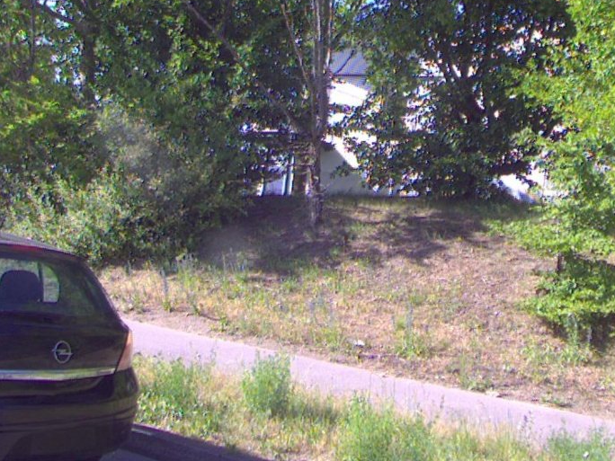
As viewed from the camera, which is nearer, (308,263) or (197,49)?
(308,263)

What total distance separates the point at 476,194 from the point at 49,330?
514 inches

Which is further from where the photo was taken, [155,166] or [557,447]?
[155,166]

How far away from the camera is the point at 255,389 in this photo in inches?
275

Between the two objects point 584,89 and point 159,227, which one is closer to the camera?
point 584,89

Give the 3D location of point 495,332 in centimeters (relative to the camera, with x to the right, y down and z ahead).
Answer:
(238, 123, 1107)

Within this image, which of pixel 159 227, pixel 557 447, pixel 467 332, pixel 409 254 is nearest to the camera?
pixel 557 447

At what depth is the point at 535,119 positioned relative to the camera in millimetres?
15003

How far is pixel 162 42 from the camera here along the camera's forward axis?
57.9 ft

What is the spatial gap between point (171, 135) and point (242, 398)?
8.89 m

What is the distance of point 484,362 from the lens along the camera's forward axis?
10042 mm

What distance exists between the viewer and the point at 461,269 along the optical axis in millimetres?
13044

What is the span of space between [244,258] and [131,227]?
2.31 meters

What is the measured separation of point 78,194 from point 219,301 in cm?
469

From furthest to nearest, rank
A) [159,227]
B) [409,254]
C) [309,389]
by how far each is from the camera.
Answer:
[159,227], [409,254], [309,389]

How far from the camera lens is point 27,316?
178 inches

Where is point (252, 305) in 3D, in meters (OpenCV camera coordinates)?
(-0.77, 1.01, 12.46)

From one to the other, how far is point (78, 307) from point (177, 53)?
479 inches

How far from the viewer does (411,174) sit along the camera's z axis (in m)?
16.1

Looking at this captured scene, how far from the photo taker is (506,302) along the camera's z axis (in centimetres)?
1167

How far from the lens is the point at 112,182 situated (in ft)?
48.0

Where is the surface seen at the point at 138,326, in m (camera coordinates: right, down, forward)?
(-0.98, 0.54, 5.15)

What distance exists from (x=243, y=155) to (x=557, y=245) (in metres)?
7.46
